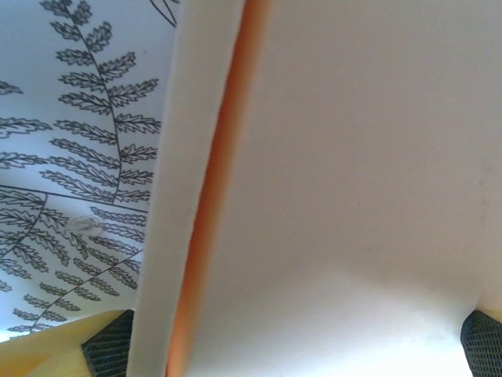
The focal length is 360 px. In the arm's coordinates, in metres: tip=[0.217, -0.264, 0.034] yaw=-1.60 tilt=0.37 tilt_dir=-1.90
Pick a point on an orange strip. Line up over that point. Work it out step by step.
Orange strip: at (247, 49)
Where the gripper would land: (297, 314)
Gap right in the image ~ -0.004 m
Gap up in the image ~ 0.066 m
Image right, in the arm's axes = (cos(yaw), sin(yaw)) = (cos(-1.60), sin(-1.60)) = (-0.029, -1.000)
Image up, in the arm's axes = (-sin(yaw), cos(yaw)) = (1.000, -0.029)
Move = gap right * image right + gap up * image up = -0.004 * (-0.029, -1.000) + 0.066 * (1.000, -0.029) = (0.066, 0.002) m
Target = tip + move = (0.217, -0.264) + (0.066, 0.002) = (0.283, -0.262) m
Length of the move = sqrt(0.066**2 + 0.002**2) = 0.066 m
Lined up before the move (within 0.02 m)? 0.066 >= 0.02, so no
